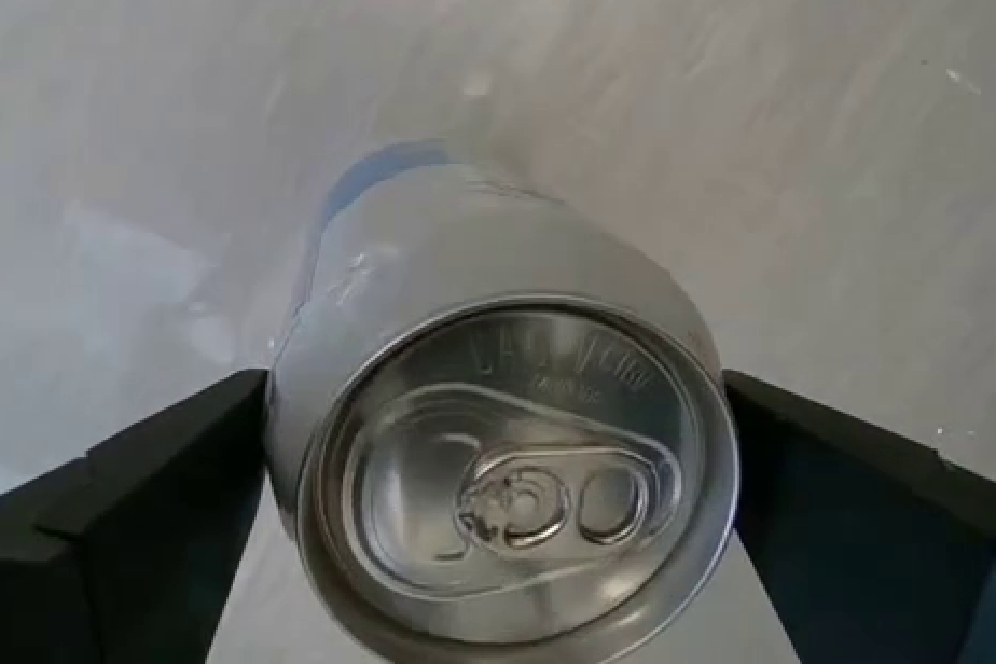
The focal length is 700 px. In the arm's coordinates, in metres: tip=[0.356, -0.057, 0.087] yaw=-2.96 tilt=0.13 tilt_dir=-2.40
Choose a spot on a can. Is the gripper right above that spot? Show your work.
Can: pixel (503, 460)
Where the gripper would land: (498, 404)
Error right in the image: about -0.003 m
Error up in the image: about 0.004 m
Image right, in the arm's axes = (cos(yaw), sin(yaw)) = (cos(-2.96), sin(-2.96)) = (-0.984, -0.181)
Image up, in the arm's axes = (-sin(yaw), cos(yaw)) = (0.181, -0.984)
Move = error right * image right + error up * image up = -0.003 * (-0.984, -0.181) + 0.004 * (0.181, -0.984) = (0.004, -0.003) m
Target = tip + move = (0.356, -0.057) + (0.004, -0.003) = (0.360, -0.060) m
Length of the move = sqrt(0.004^2 + (-0.003)^2) = 0.005 m
Lined up (within 0.02 m)? 0.005 < 0.02, so yes
